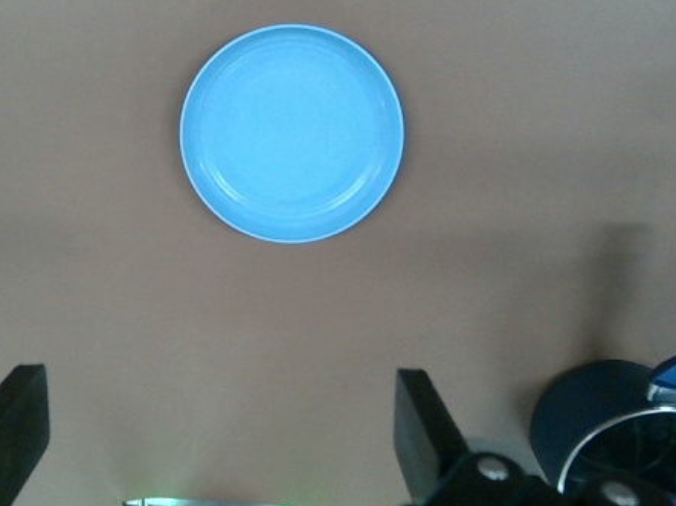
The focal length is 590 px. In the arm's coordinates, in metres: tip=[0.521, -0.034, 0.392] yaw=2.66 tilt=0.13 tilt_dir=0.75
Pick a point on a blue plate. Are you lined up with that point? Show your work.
Blue plate: pixel (293, 133)
Spot straight below the gripper: (268, 132)
Gap right in the image ≈ 0.023 m
Gap up in the image ≈ -0.001 m
Image right, in the arm's axes = (cos(yaw), sin(yaw)) = (cos(2.66), sin(2.66)) = (-0.886, 0.463)
Image up, in the arm's axes = (-sin(yaw), cos(yaw)) = (-0.463, -0.886)
Move = gap right × image right + gap up × image up = 0.023 × (-0.886, 0.463) + (-0.001) × (-0.463, -0.886) = (-0.020, 0.012) m
Target = tip + move = (0.521, -0.034) + (-0.020, 0.012) = (0.501, -0.022) m
Distance to move = √((-0.020)² + 0.012²) = 0.023 m
Lined up (within 0.02 m)? 0.023 ≥ 0.02, so no
